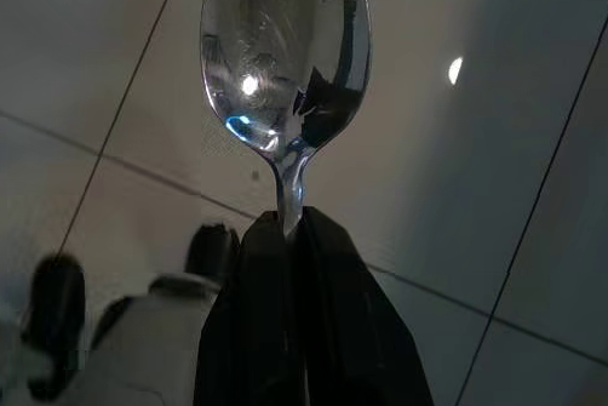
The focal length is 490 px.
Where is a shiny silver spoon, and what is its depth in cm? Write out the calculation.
Location: (285, 30)
Endpoints: (201, 57), (370, 57)
Span in pixels = 370 − 201 = 169 px
Real span ≈ 4.0 cm
Depth = focal length × real span ÷ span in pixels = 490 × 4.0 ÷ 169 = 11.6 cm
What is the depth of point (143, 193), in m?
0.663
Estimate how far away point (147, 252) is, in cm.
65.3
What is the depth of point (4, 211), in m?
0.670
